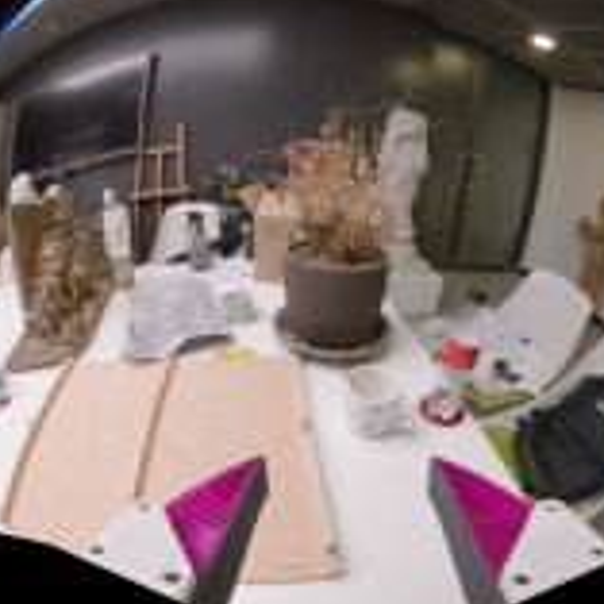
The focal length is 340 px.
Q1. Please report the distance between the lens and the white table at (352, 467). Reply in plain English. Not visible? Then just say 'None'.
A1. The camera depth at the white table at (352, 467) is 0.452 meters.

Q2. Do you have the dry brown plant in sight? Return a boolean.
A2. True

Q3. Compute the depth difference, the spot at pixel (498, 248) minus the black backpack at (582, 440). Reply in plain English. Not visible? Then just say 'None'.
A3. Seen from the camera, the spot at pixel (498, 248) lies further off than the black backpack at (582, 440) by about 2.824 meters.

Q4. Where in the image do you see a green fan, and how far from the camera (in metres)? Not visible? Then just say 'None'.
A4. None

